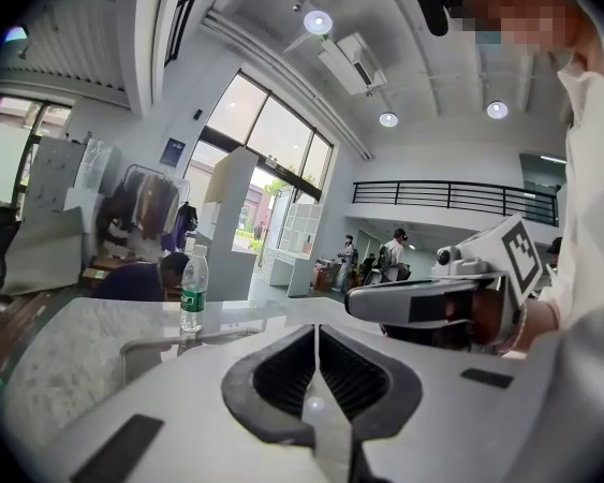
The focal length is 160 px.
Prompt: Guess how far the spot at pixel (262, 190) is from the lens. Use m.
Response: Its depth is about 4.070 meters.

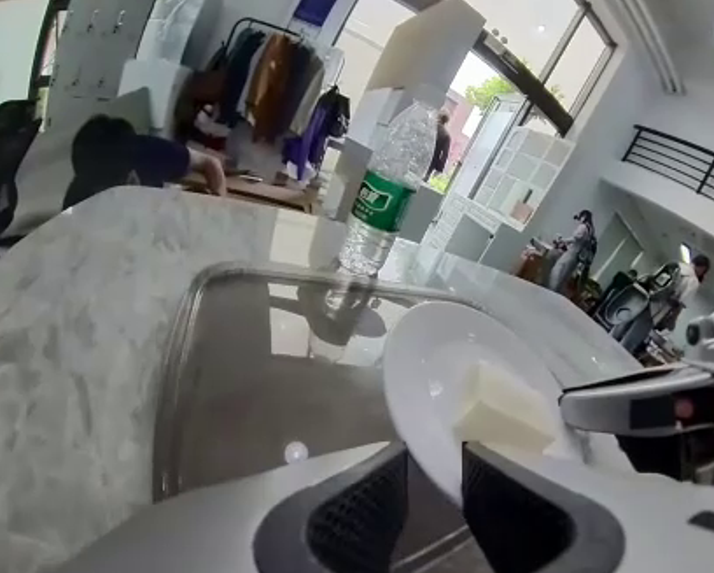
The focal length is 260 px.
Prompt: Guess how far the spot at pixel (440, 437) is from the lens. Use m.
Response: Its depth is about 0.102 meters.

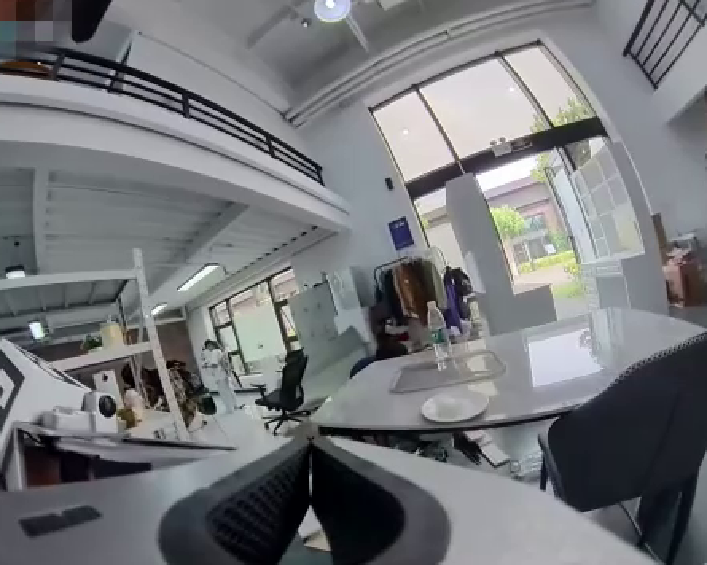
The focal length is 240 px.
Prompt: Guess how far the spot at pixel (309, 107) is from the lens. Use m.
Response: Its depth is about 3.967 meters.

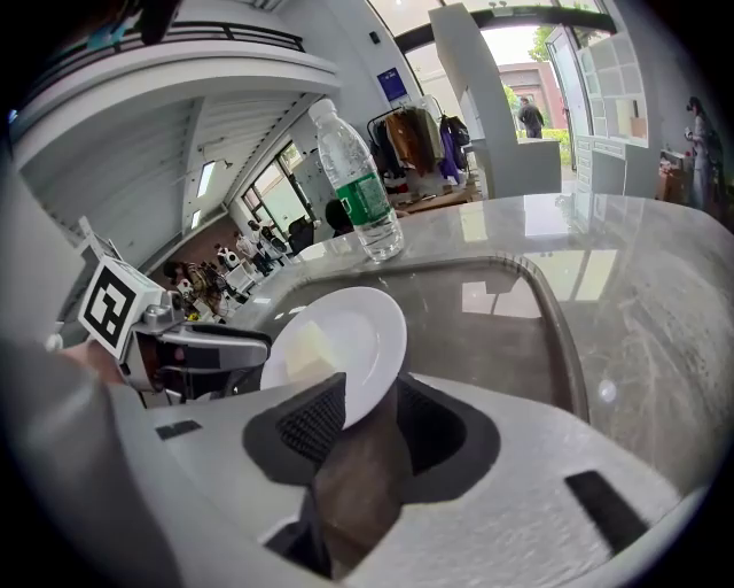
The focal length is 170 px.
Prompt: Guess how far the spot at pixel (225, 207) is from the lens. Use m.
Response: Its depth is about 4.308 meters.

